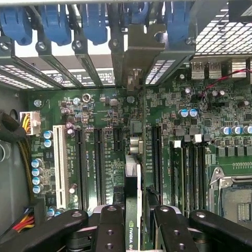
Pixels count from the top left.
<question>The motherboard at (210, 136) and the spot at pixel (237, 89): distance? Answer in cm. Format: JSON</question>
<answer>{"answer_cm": 6.0}</answer>
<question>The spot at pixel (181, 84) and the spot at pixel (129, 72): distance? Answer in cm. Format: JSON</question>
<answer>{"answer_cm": 9.0}</answer>
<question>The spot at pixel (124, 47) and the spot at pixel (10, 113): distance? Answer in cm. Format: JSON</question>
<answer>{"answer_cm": 14.2}</answer>
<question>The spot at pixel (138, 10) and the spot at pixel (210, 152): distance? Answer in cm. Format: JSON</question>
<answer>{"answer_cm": 17.4}</answer>
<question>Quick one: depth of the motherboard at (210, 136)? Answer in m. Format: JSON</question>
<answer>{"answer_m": 0.227}</answer>
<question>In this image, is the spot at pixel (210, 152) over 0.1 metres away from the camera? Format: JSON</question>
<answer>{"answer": true}</answer>
